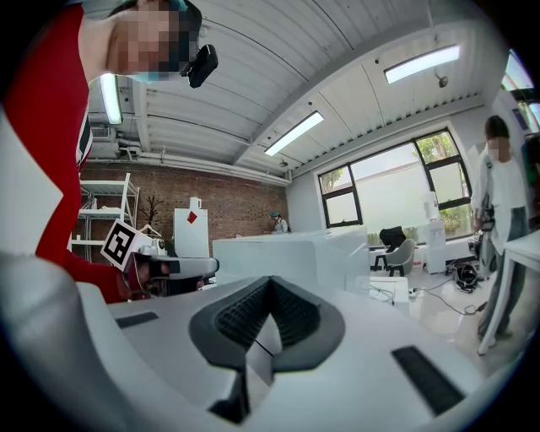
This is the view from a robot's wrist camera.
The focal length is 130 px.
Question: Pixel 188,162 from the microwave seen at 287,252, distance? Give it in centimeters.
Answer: It's about 270.4 cm.

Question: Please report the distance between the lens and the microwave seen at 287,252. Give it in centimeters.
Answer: The microwave seen at 287,252 sits about 15.5 cm away.

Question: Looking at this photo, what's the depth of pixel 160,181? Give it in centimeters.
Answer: Somewhere near 197.7 cm.

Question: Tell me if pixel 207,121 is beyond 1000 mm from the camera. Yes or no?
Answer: yes

